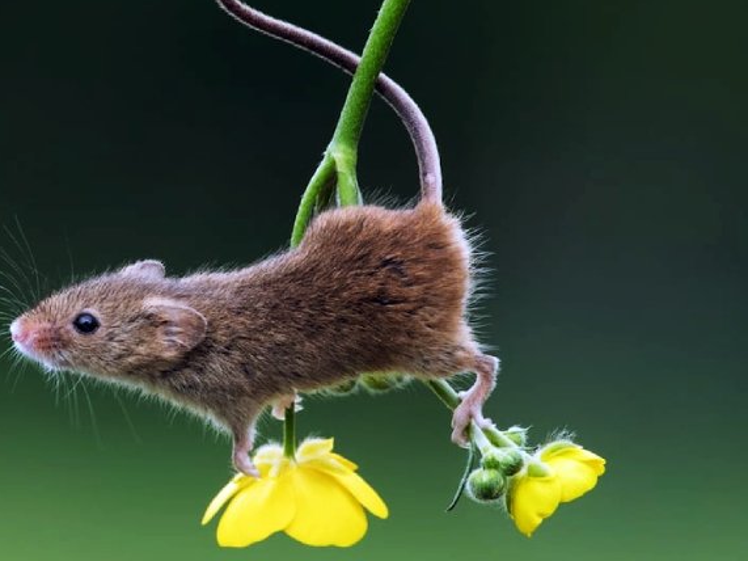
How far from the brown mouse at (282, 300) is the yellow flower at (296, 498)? Approx. 0.024 m.
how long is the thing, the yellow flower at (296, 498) Approx. 0.021 m.
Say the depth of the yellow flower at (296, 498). Approx. 0.277 m.
